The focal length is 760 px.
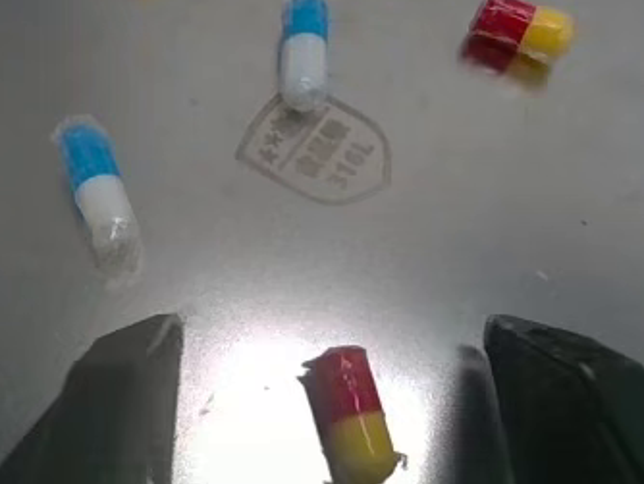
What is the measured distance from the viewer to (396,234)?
0.119 meters

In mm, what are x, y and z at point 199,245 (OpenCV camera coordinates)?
(-18, 1, 113)

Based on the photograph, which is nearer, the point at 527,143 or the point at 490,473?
the point at 490,473

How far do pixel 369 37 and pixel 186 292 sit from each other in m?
0.059

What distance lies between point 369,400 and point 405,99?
0.186ft

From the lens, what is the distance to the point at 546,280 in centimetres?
11.8

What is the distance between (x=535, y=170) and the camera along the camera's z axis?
0.128 meters

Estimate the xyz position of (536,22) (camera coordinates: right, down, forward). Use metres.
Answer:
(0.036, -0.037, 0.132)

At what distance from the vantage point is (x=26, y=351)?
0.101 m

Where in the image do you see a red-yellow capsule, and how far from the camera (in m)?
(351, 423), 0.097 m

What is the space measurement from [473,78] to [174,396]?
0.253 feet

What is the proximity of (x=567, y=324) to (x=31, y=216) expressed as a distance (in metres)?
0.082

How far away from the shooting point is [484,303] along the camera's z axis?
11.5 centimetres

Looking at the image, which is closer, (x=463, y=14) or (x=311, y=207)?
(x=311, y=207)

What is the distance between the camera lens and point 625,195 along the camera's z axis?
128mm

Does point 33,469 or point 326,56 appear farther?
point 326,56

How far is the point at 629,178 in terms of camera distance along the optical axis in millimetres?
130

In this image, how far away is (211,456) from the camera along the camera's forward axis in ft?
0.323
